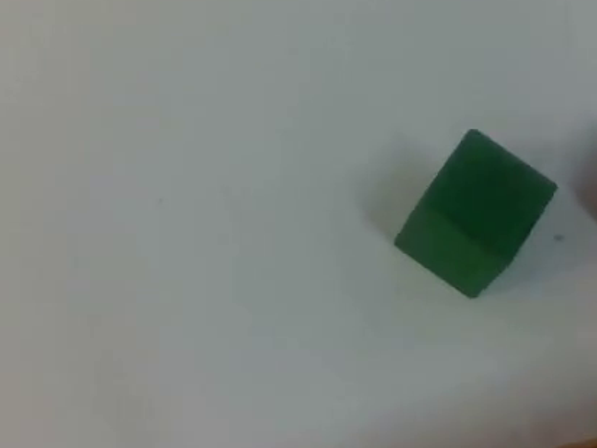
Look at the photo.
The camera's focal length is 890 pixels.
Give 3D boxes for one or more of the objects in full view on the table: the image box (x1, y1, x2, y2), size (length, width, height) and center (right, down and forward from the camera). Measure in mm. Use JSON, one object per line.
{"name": "green cube", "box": [396, 130, 556, 297], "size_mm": [50, 48, 50], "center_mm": [80, -1, 416]}

